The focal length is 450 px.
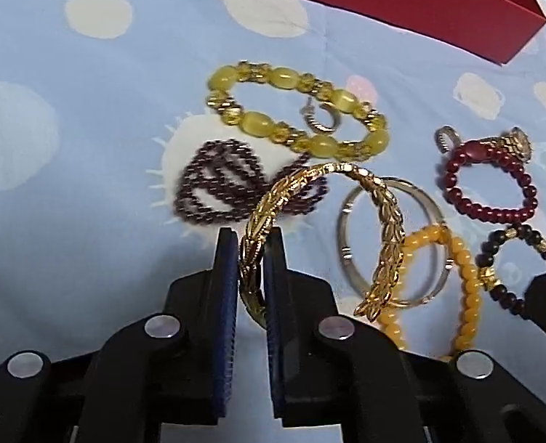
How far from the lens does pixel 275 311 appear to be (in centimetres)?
8.7

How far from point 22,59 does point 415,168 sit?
0.192 meters

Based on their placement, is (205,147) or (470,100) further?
(470,100)

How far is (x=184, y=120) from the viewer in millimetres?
181

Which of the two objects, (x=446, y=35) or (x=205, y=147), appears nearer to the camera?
(x=205, y=147)

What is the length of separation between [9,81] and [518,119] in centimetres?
29.3

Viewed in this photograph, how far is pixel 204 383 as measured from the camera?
0.228ft

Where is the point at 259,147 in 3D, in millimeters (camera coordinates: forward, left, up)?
(188, 6, 31)

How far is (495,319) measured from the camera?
19.6 cm

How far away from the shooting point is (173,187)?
0.169 metres

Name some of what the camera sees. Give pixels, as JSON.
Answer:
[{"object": "dark garnet strand", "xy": [209, 178]}, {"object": "gold chain bangle", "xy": [390, 221]}, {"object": "yellow bead bracelet", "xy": [295, 111]}]

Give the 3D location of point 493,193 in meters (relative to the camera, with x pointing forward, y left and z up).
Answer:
(0.226, -0.121, 0.010)

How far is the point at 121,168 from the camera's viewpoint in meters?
0.164

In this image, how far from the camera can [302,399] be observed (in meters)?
0.068

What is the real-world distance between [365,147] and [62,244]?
5.39 inches

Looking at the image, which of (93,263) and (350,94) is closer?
(93,263)

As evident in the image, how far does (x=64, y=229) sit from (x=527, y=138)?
0.262 meters

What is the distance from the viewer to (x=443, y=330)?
0.607 ft
